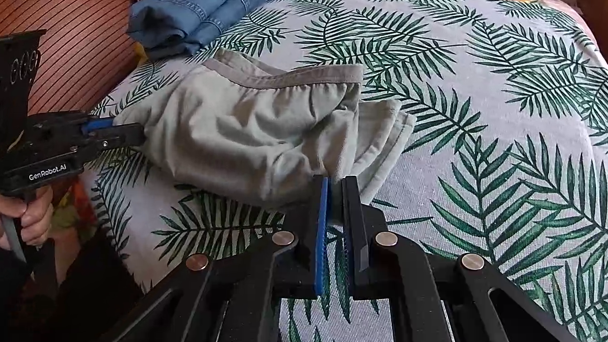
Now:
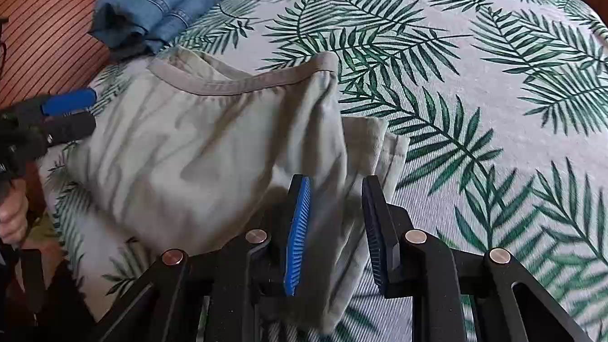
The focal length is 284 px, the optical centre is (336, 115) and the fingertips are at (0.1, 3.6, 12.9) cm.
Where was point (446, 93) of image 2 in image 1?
[444, 87]
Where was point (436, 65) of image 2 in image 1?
[437, 67]
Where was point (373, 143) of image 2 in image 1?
[390, 112]
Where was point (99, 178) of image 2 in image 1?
[151, 150]
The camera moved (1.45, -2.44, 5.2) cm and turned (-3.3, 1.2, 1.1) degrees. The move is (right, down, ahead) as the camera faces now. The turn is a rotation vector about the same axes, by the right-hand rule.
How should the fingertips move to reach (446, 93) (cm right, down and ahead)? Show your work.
In image 1: (444, 87)
Lens distortion: too large to triangulate
Depth by eye ≈ 17.3 cm
Right of the camera ≈ 7.1 cm
Down from the camera ≈ -1.4 cm
From the fingertips = (right, down, depth) - fingertips = (7.1, -1.4, 17.3) - (0.1, 3.6, 12.9) = (7.0, -5.0, 4.4) cm
Would the fingertips close on that exact spot? no
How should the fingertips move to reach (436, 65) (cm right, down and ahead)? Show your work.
In image 1: (437, 67)
Lens distortion: too large to triangulate
Depth by eye ≈ 19.4 cm
Right of the camera ≈ 7.2 cm
Down from the camera ≈ -3.6 cm
From the fingertips = (right, down, depth) - fingertips = (7.2, -3.6, 19.4) - (0.1, 3.6, 12.9) = (7.1, -7.2, 6.5) cm
Would the fingertips close on that exact spot? no
